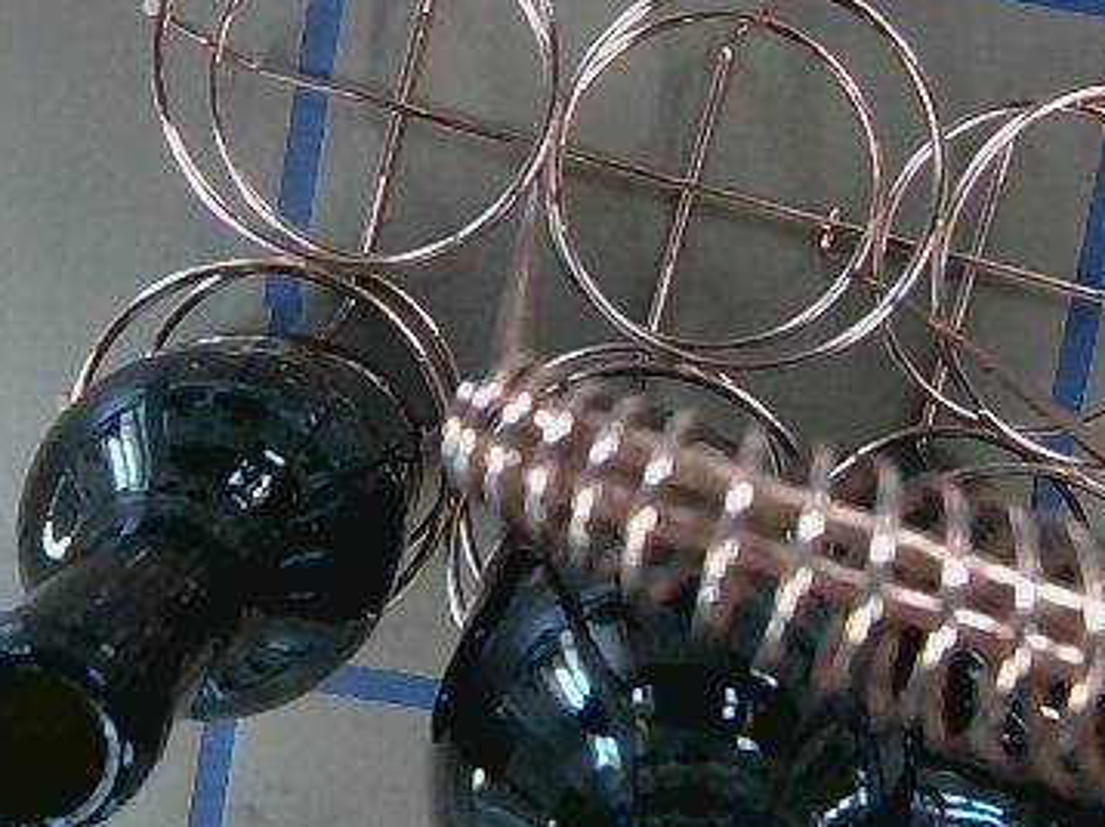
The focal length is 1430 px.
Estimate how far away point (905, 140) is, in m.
0.42
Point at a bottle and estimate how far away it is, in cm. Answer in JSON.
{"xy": [214, 510], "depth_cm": 23.6}
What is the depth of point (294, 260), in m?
0.41
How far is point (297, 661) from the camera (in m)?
0.26
